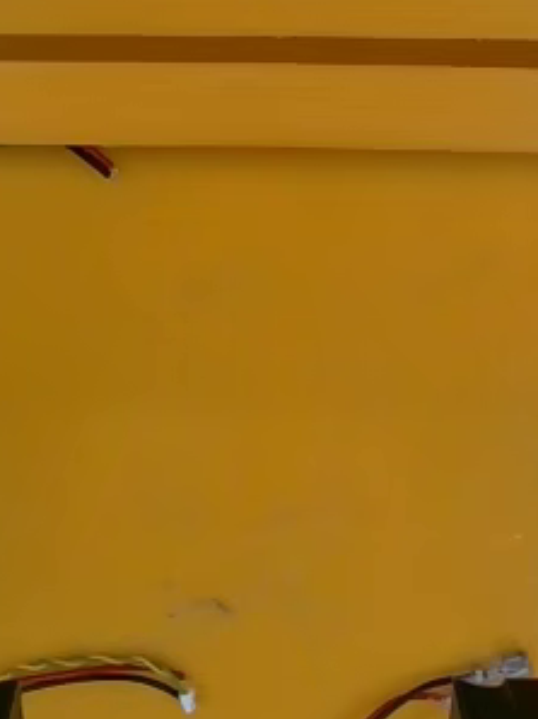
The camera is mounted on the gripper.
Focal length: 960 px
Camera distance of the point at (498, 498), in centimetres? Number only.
27.3
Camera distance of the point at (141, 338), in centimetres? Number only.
25.2
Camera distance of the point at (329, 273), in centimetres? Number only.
24.7
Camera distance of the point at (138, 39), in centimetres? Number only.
16.4
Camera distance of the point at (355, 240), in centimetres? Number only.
24.3
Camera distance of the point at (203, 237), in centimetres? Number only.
24.2
